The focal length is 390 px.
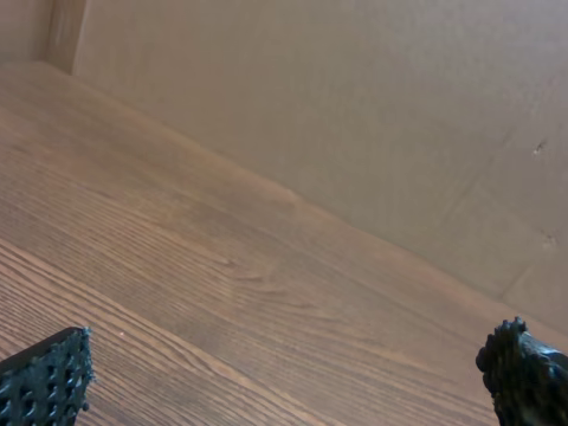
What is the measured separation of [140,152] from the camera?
1.735 ft

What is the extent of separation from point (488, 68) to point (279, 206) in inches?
13.38

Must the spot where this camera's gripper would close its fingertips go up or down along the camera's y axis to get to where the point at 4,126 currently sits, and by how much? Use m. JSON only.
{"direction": "up", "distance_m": 0.136}

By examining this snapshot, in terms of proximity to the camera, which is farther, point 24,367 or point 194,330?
point 194,330

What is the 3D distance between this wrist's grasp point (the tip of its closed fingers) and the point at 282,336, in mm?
266

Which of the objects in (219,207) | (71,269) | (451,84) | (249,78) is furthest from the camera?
(249,78)

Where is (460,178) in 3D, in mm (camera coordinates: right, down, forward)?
(263, -52, 575)

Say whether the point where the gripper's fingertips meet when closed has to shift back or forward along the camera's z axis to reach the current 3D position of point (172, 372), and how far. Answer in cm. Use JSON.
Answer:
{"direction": "forward", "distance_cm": 17.9}

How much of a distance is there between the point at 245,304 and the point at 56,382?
294 millimetres

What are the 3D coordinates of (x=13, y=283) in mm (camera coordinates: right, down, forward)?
(-200, 52, 278)

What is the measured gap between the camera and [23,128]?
45.3 centimetres

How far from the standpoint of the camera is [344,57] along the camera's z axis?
552mm

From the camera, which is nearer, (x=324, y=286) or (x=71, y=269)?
(x=71, y=269)

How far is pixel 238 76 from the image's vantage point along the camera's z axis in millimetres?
593

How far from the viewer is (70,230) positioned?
0.35m

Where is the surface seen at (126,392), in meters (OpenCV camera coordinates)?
(-0.104, 0.117, 0.248)

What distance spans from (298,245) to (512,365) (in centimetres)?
41.4

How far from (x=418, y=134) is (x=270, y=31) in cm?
26.4

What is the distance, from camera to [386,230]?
0.63 meters

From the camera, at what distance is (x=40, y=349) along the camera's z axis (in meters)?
0.07

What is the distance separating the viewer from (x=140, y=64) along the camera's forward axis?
0.62 meters

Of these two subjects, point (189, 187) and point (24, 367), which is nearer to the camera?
point (24, 367)

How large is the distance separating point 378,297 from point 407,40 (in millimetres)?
348

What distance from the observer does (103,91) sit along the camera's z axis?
64.7 cm

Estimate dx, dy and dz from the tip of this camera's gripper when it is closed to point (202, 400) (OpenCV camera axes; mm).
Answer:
(-54, 97, 171)

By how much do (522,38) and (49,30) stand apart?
72.5 cm

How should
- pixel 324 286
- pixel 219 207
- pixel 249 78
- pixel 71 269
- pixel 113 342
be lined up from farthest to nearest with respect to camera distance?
1. pixel 249 78
2. pixel 219 207
3. pixel 324 286
4. pixel 71 269
5. pixel 113 342
